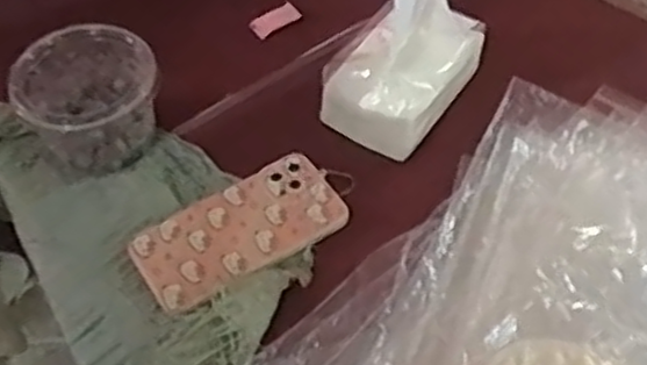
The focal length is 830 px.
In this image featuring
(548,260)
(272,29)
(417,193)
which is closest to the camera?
(548,260)

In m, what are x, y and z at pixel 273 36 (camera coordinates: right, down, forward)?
(-0.047, -0.137, 0.777)

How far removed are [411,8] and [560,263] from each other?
0.767 ft

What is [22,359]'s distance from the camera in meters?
0.769

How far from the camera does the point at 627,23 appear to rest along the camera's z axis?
0.769 metres

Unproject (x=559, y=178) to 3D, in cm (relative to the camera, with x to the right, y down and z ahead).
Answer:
(17.4, -0.3, 60.7)

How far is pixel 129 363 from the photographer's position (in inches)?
22.94

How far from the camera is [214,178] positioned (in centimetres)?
66.6

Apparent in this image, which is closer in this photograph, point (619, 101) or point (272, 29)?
point (619, 101)

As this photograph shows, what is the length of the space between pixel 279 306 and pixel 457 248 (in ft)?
0.449

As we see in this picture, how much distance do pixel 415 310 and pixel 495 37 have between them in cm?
28.6

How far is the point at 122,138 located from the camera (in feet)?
2.202

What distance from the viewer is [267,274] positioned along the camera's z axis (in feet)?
1.982

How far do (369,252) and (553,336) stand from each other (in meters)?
0.148

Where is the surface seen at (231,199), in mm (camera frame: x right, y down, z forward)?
(-72, 13, 650)

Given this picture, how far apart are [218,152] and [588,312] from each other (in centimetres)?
33.2

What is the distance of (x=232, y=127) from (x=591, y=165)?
298mm

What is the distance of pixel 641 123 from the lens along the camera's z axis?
26.65 inches

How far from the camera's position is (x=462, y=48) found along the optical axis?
686mm

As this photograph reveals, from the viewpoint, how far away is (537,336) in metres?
0.551

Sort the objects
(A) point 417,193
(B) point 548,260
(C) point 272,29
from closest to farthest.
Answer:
(B) point 548,260, (A) point 417,193, (C) point 272,29

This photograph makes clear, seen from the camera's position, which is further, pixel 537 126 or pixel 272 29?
pixel 272 29

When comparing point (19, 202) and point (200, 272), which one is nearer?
point (200, 272)
